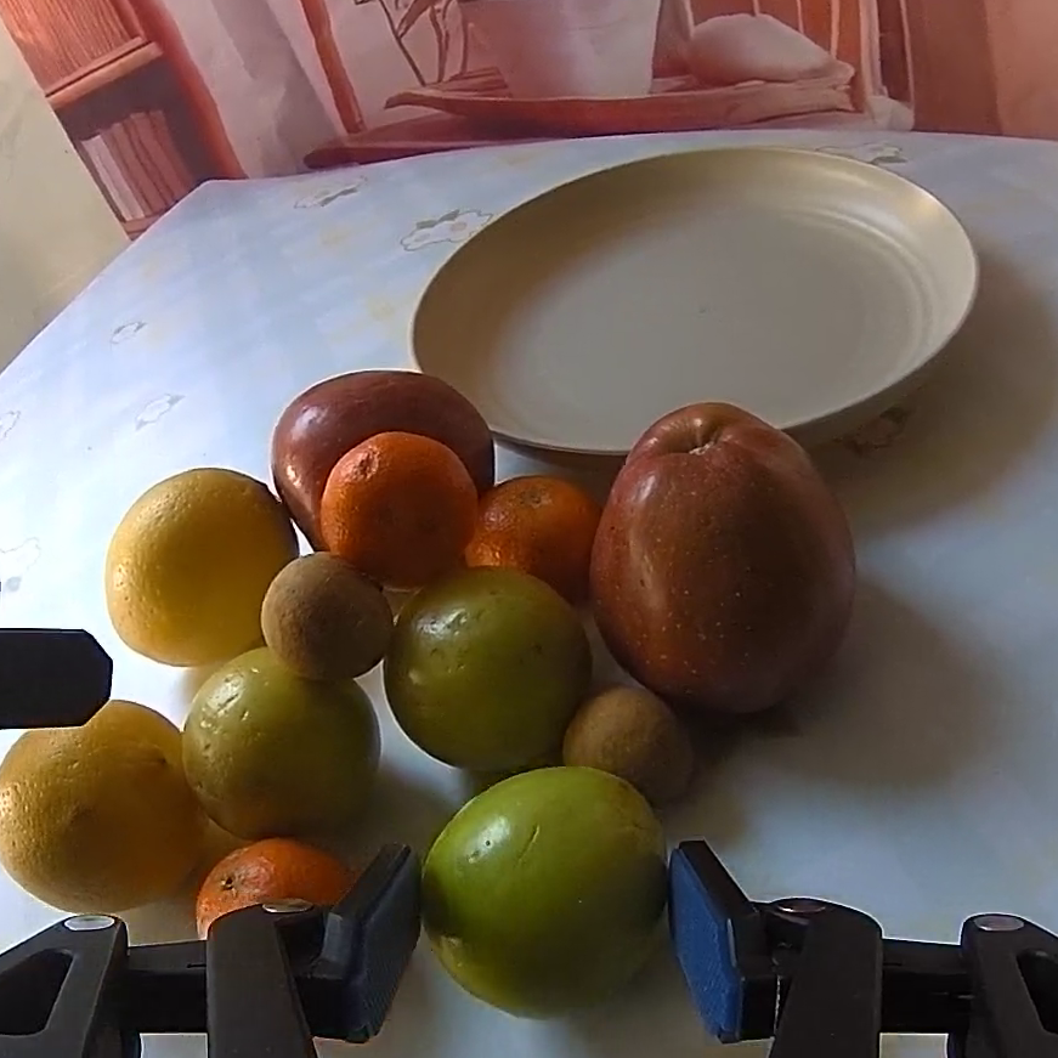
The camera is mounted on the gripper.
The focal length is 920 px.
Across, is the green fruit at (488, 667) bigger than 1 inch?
Yes.
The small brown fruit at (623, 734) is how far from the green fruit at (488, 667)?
1.3 inches.
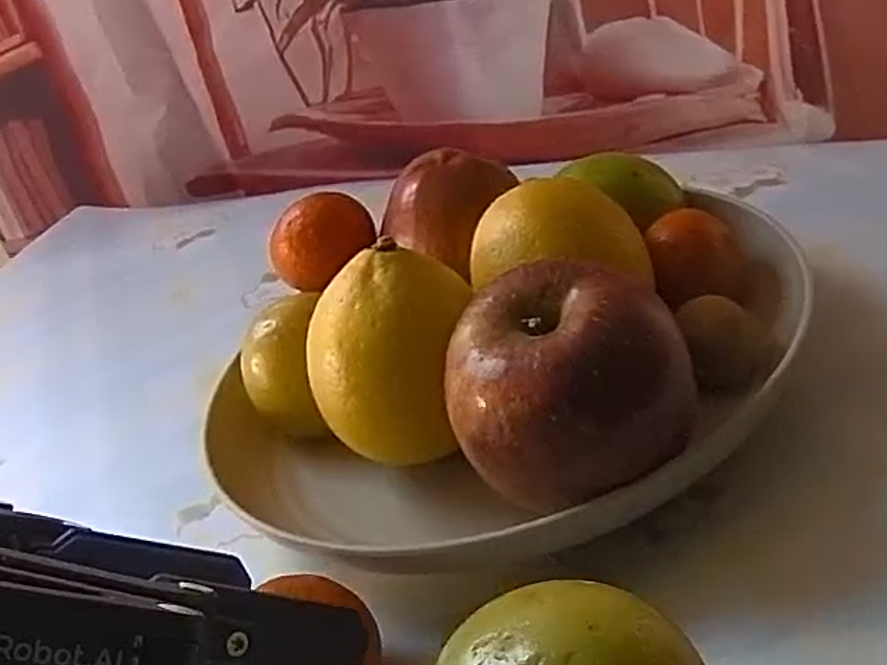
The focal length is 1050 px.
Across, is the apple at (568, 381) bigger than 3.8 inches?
No.
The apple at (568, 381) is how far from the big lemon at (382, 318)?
2.7 inches.
